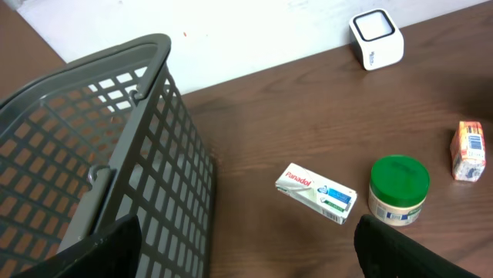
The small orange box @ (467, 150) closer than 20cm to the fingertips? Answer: No
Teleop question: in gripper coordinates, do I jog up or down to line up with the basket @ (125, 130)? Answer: Down
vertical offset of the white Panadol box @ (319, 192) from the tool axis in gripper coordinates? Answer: Down 17.3cm
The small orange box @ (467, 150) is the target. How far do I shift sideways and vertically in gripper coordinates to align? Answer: Right 30.1cm, down 9.2cm
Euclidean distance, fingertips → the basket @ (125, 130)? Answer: Around 17.8cm
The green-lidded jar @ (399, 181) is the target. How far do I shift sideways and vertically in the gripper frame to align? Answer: Right 18.7cm, down 11.0cm
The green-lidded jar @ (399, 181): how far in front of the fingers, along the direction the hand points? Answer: Around 18.2cm
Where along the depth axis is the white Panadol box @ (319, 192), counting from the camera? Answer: Around 38.8cm
